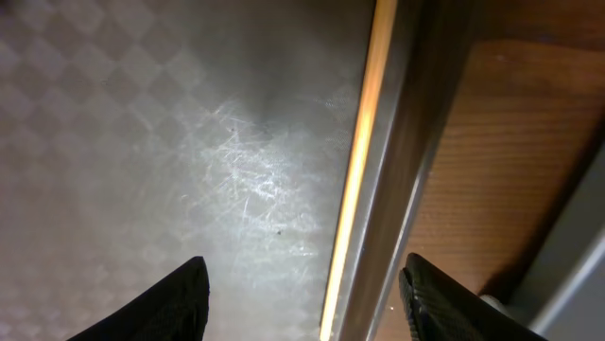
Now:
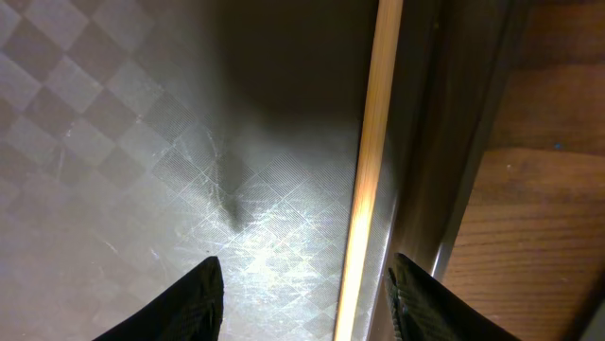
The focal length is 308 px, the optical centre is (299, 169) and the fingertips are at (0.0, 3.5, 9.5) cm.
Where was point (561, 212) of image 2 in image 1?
[543, 106]
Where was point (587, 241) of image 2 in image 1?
[564, 135]
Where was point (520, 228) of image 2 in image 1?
[507, 121]
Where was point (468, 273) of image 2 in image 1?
[457, 165]
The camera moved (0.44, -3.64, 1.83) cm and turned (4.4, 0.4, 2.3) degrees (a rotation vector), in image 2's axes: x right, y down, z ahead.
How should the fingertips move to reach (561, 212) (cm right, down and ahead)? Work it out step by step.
Same point in image 1: (543, 106)
Lens distortion: small
Without the rotation = (543, 106) rotated by (-4.4, -0.4, -2.3) degrees = (534, 121)
Disparity in y = 121 − 212 = -91 px
Pixels from centre = 121 − 169 = -48 px
Depth = (focal length × move down − pixels from centre × move ahead) / disparity = (308 × (-3.64) − (-48) × 1.83) / (-91) = (-1121.12 − (-87.84)) / (-91) = -1033.28 / (-91) = 11.4 cm
Right of the camera ≈ 9.9 cm
Down from the camera ≈ 1.6 cm
From the fingertips = (right, down, depth) − fingertips = (9.9, 1.6, 11.4) − (0.0, 3.5, 9.5) = (9.9, -1.9, 1.9) cm
Is that point where the fingertips would close? no
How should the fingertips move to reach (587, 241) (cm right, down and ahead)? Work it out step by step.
Same point in image 1: (564, 135)
Lens distortion: small
Without the rotation = (564, 135) rotated by (-4.4, -0.4, -2.3) degrees = (557, 149)
Disparity in y = 149 − 241 = -92 px
Pixels from centre = 149 − 169 = -20 px
Depth = (focal length × move down − pixels from centre × move ahead) / disparity = (308 × (-3.64) − (-20) × 1.83) / (-92) = (-1121.12 − (-36.6)) / (-92) = -1084.52 / (-92) = 11.8 cm
Right of the camera ≈ 11.2 cm
Down from the camera ≈ 2.8 cm
From the fingertips = (right, down, depth) − fingertips = (11.2, 2.8, 11.8) − (0.0, 3.5, 9.5) = (11.2, -0.7, 2.3) cm
Is that point where the fingertips would close? no
